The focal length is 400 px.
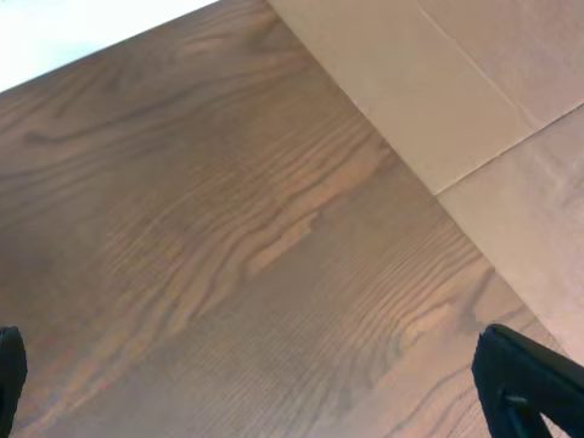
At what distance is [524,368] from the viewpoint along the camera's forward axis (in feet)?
0.27

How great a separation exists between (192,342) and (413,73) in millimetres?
394

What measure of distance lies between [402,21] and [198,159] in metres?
0.28

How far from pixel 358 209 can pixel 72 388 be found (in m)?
0.38

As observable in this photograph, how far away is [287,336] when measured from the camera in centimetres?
44.1

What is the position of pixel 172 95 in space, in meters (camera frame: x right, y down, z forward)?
(-0.155, -0.160, 0.497)

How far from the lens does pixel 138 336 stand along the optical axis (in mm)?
398

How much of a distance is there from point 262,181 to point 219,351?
0.21m

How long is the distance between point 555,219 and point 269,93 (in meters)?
0.37

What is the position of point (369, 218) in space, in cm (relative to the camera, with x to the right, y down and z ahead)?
(9.8, -0.1, 51.8)

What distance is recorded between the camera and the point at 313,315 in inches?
17.99

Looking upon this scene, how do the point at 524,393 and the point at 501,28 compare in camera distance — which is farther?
the point at 501,28

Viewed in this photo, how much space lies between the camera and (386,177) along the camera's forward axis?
545 millimetres

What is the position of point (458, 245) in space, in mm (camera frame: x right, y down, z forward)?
(218, 35, 541)

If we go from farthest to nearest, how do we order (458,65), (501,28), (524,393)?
(458,65) → (501,28) → (524,393)

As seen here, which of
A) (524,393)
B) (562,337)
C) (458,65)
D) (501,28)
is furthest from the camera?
(562,337)

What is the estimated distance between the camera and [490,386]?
94mm

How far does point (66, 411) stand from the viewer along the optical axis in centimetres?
36.0

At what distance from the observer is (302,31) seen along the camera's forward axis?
57.3 centimetres

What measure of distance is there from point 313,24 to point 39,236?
44.4 cm

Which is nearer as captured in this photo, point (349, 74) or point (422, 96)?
point (422, 96)

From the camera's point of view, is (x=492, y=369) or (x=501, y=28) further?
(x=501, y=28)

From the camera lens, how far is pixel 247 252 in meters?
0.46
